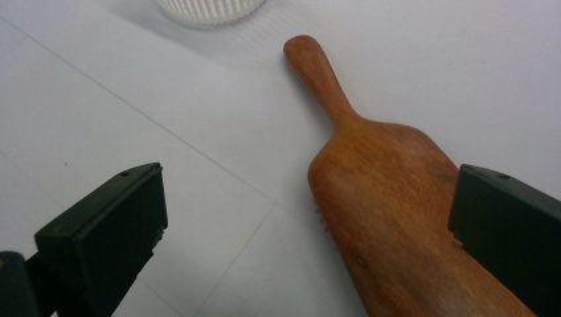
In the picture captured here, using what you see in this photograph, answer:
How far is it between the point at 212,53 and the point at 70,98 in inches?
5.14

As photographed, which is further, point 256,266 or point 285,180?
point 285,180

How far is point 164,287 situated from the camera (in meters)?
0.187

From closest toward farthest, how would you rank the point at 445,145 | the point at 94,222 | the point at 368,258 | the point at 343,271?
the point at 94,222, the point at 368,258, the point at 343,271, the point at 445,145

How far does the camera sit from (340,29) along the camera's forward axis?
25.6 centimetres

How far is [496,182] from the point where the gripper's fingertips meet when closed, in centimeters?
6.1

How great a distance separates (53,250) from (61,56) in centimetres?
29.5

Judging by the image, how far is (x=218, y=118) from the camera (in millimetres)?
232

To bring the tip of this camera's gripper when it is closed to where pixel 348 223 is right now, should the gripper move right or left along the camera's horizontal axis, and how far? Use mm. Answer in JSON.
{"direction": "right", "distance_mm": 27}

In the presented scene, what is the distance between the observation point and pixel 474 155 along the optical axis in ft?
0.665

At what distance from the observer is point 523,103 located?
0.703 ft

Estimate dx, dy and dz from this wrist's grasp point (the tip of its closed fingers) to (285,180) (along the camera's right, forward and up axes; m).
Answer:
(-0.005, 0.095, -0.009)

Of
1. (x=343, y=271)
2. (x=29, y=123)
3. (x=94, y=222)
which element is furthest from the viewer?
(x=29, y=123)

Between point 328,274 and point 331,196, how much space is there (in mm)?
57

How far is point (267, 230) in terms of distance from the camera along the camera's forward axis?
19.5 centimetres

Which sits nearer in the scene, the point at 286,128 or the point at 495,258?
the point at 495,258

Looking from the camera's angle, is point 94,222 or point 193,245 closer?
point 94,222

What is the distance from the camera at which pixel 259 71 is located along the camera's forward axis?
24.6 cm

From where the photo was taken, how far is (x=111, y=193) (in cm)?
7.1

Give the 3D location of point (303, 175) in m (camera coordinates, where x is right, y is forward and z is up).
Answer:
(0.017, 0.208, -0.012)

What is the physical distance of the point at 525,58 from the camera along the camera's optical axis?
0.229 m

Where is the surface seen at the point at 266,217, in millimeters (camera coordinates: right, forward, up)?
(-9, 199, -41)

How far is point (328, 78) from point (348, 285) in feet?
0.468

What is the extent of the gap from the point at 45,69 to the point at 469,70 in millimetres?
373

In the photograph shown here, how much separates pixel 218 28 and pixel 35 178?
19.8 cm

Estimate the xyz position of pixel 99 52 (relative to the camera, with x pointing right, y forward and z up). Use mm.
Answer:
(-170, 270, 100)

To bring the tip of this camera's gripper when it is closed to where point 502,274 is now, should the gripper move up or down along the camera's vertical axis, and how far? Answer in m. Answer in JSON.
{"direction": "down", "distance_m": 0.024}
